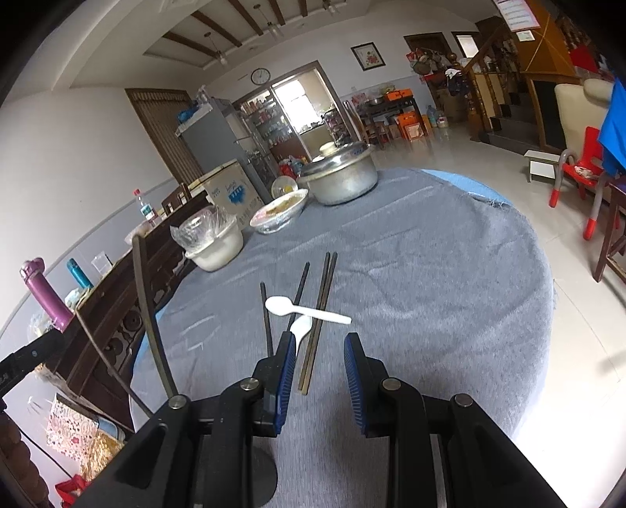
Say the depth of pixel column 311, row 276. Answer in metres. Reply in plain English.
Approximately 0.39 m.

Of the lone black chopstick at column 267, row 324 and pixel column 241, row 228, which sits deeper in the scene? Reply in plain English.
My answer is pixel column 241, row 228.

Estimate how far from the lens the white spoon at column 303, row 310 is. Answer in metres. Reply in plain English.
About 0.32 m from the camera.

Guess how far pixel column 231, row 79 is from the lens. Answer in metres. Reply in plain English.
Estimated at 3.22 m.

Measured from the camera, is pixel column 213, row 126 farther than pixel column 270, row 290?
Yes

So how far away from us is pixel column 416, row 155 in this picture, in metres? Reply in plain English.
It's 2.58 m away.

Find the depth of pixel column 411, row 166. Answer in metres. Reply in plain English.
2.33 m from the camera.

How distant is the lone black chopstick at column 267, row 324 from the white spoon at column 303, row 310, in metres? Reply in plain English.
I get 0.06 m.

